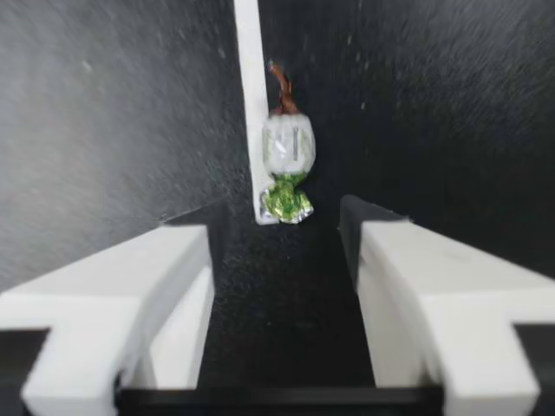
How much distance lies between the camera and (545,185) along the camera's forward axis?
0.207 meters

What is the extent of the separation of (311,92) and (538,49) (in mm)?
88

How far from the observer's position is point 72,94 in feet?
0.702

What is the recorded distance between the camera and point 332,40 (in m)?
0.209

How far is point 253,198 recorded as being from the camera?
0.691ft

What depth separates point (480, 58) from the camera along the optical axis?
0.211 meters

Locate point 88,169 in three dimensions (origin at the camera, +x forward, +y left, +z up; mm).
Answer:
(214, 72, 18)

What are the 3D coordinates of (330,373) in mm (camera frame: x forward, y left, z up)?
(210, -21, -60)

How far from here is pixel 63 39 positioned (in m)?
0.214

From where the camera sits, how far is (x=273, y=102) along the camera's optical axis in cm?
21.0

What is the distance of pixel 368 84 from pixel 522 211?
0.075 meters

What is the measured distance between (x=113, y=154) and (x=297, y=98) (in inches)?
2.92

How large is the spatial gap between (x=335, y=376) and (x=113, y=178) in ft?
0.374

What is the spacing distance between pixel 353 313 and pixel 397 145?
66 millimetres

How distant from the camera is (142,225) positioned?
21.2cm

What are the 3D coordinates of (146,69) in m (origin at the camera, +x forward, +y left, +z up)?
(0.212, 0.049, 0.056)

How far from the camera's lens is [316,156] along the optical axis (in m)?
0.210

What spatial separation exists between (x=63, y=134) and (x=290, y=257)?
0.329 feet
